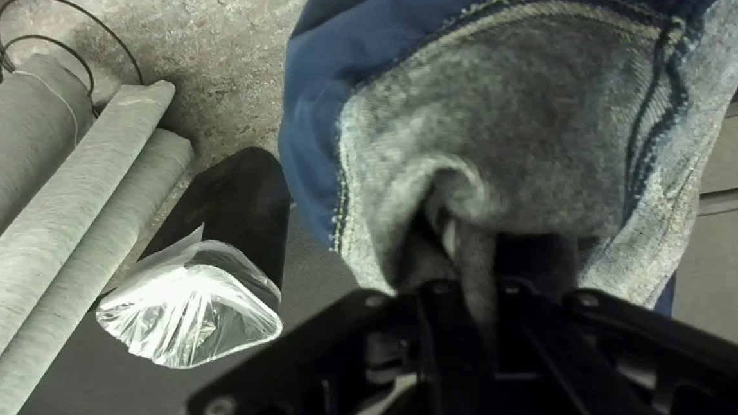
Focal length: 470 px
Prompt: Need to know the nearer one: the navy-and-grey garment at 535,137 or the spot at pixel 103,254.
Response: The navy-and-grey garment at 535,137

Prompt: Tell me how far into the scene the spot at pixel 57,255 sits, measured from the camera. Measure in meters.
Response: 0.790 m

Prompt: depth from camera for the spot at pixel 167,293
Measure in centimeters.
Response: 107.9 cm

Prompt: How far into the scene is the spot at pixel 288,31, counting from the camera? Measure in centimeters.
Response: 118.5 cm

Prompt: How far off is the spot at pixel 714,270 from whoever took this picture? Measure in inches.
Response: 63.2 in

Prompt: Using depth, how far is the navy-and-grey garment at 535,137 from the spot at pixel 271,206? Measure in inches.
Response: 46.9 in

